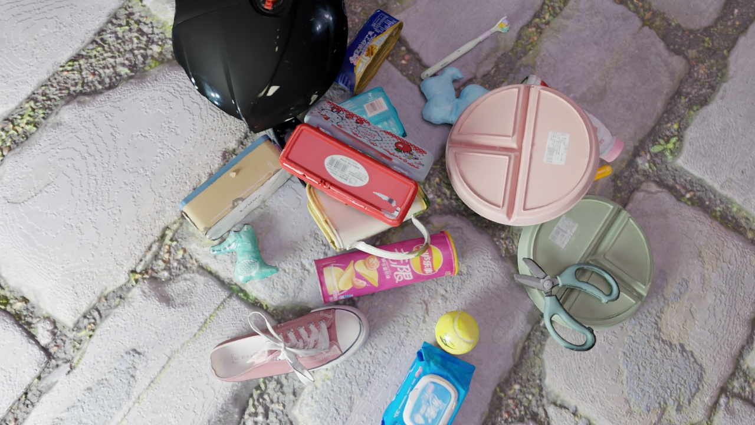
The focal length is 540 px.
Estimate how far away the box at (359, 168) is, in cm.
79.5
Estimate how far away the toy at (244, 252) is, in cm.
82.9
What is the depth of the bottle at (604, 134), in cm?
90.4
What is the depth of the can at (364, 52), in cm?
88.7
